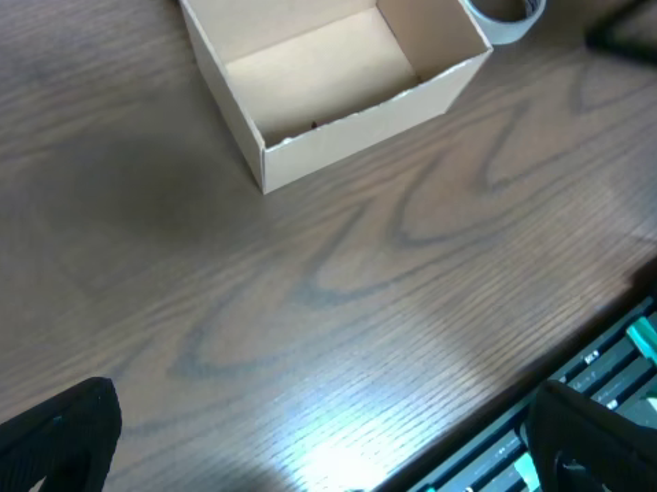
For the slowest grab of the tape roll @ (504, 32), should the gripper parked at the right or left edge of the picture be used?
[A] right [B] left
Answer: [B] left
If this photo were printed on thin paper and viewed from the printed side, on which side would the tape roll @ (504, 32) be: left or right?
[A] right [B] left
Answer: [A] right
